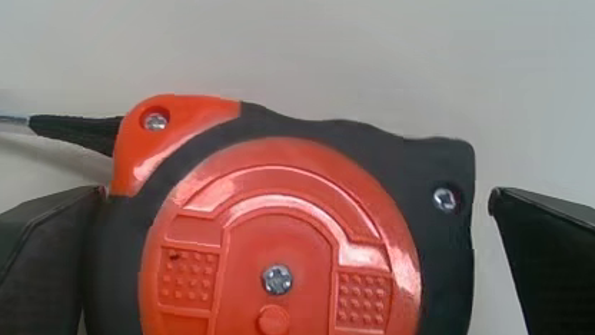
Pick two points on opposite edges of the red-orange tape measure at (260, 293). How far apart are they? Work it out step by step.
Actual size ≈ 5.6 cm
Opposite edges: (92, 264), (466, 329)
Apparent size = √((466 − 92)² + (329 − 264)²) = 380 px
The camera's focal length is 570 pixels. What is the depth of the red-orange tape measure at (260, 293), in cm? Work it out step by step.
Depth = focal length × actual size ÷ apparent size = 570 × 5.6 ÷ 380 = 8.4 cm
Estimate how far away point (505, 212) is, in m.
0.096
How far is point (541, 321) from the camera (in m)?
0.084
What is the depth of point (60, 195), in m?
0.090
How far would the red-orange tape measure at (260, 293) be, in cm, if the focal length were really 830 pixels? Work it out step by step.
Depth = focal length × actual size ÷ apparent size = 830 × 5.6 ÷ 380 = 12.2 cm
